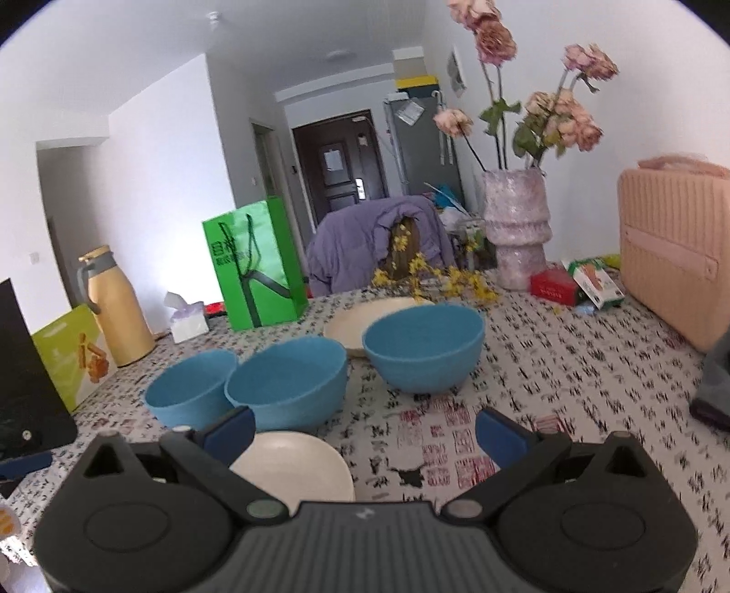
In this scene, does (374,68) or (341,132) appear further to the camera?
(341,132)

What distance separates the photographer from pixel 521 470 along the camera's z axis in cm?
6.6

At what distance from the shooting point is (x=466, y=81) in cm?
173.9

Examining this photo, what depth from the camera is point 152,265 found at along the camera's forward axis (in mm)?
3070

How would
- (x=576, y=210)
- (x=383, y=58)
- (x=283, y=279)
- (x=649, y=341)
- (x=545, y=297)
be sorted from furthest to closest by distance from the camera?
(x=383, y=58), (x=576, y=210), (x=283, y=279), (x=545, y=297), (x=649, y=341)

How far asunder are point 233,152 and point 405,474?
11.044ft

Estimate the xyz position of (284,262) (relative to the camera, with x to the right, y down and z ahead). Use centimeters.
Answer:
(-18.0, -15.0, 72.8)

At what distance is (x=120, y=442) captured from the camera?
6.7 cm

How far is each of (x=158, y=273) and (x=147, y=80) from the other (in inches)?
82.78

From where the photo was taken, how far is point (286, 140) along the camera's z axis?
4322 mm

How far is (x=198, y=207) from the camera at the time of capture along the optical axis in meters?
2.793

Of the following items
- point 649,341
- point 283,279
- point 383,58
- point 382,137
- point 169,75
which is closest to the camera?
point 649,341

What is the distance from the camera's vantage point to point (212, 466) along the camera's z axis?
0.067 meters

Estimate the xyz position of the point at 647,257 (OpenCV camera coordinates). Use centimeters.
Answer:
(46.4, -12.0, 40.6)

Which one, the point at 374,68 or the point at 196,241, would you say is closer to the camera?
the point at 196,241

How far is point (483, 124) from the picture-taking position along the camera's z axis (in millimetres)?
1734

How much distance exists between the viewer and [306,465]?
1.032 ft

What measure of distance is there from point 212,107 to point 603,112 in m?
3.080

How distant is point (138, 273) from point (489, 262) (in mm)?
3505

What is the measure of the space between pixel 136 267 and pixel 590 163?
397.5 cm

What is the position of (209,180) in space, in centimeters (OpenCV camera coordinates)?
(-144.6, -138.1, 268.2)

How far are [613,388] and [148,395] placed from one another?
24.13 inches

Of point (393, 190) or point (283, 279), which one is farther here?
point (393, 190)
